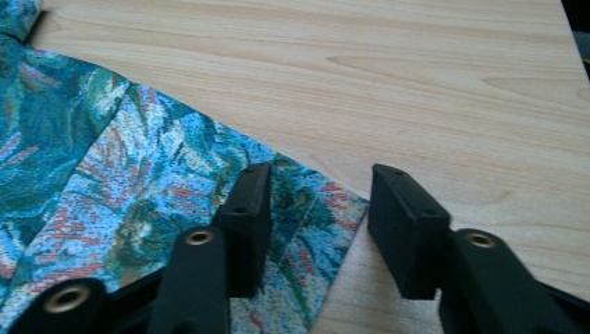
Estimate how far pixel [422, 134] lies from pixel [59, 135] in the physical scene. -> Looks like 15.9cm.
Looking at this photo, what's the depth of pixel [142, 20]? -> 19.1cm.
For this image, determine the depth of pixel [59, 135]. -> Pixel [59, 135] sits about 13.2cm away.
